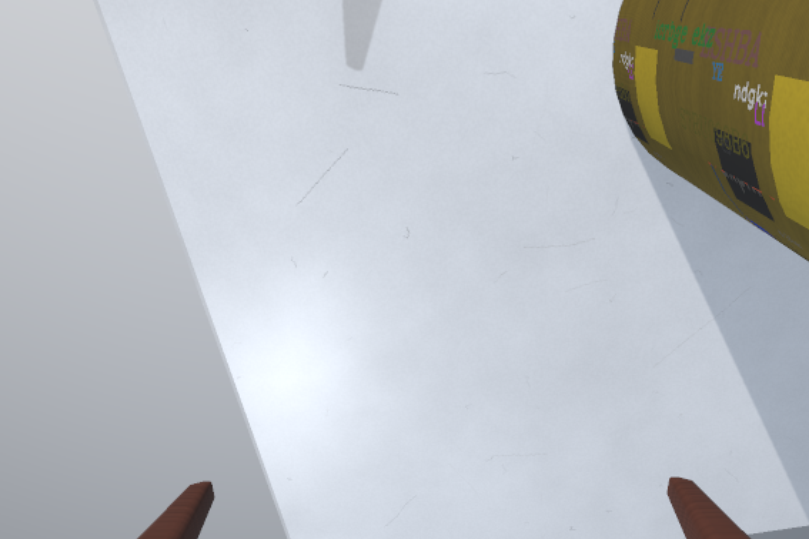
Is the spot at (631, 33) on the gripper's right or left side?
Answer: right
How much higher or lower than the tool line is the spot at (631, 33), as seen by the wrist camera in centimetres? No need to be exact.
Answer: up 7 cm
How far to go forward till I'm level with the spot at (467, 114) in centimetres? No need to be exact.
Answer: 9 cm
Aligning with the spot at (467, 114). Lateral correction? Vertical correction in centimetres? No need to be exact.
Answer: right 1 cm and up 5 cm
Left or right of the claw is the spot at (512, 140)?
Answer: right
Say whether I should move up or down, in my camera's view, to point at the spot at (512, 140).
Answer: up
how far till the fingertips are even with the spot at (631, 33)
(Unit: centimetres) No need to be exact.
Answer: 7 cm
